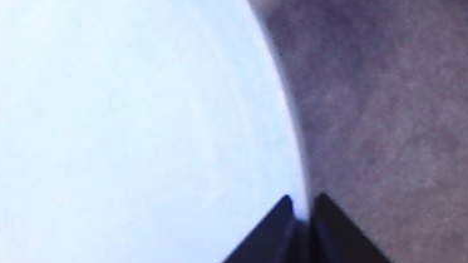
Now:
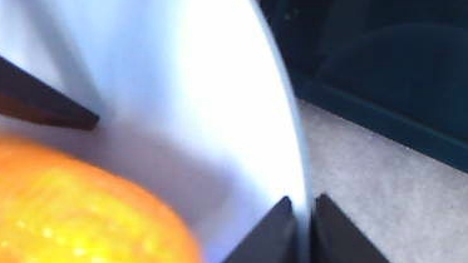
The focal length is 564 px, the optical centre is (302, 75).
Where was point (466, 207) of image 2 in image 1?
[443, 7]
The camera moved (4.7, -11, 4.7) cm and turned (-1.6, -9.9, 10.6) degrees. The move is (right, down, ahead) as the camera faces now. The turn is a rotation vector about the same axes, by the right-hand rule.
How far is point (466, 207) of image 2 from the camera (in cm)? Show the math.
In image 1: (443, 7)
Lens distortion: small
With the camera's turn undone = (443, 7) rotated by (1.6, 9.9, -10.6) degrees = (535, -49)
Disparity in y = -49 − 207 = -256 px
Pixels from centre = -49 − 75 = -124 px
Depth = (focal length × move down − pixels from centre × move ahead) ÷ disparity = (564 × (-11) − (-124) × 4.7) ÷ (-256) = (-6204 − (-582.8)) ÷ (-256) = -5621.2 ÷ (-256) = 22.0 cm
